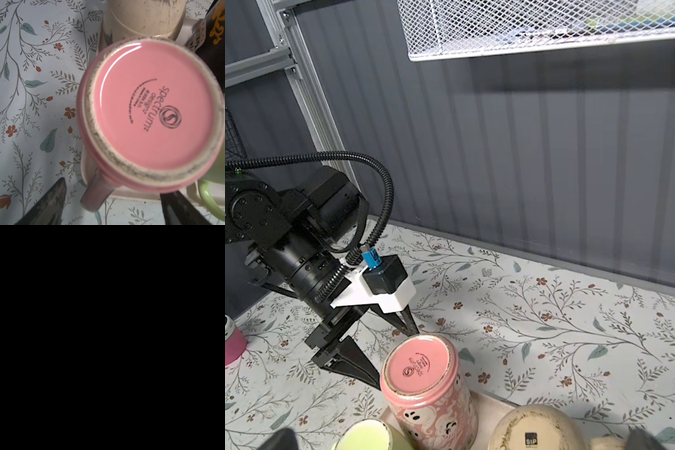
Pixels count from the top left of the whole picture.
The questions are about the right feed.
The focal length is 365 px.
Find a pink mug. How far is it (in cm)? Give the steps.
Location: (426, 396)
Opposite edges: (393, 412), (468, 388)
Size in pixels = √((468 − 393)² + (412 − 388)²) = 79 px
Real size ≈ 7.8 cm
Depth = focal length × real size ÷ size in pixels = 365 × 7.8 ÷ 79 = 36.0 cm
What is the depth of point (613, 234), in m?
0.57
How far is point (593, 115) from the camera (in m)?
0.50
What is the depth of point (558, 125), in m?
0.53
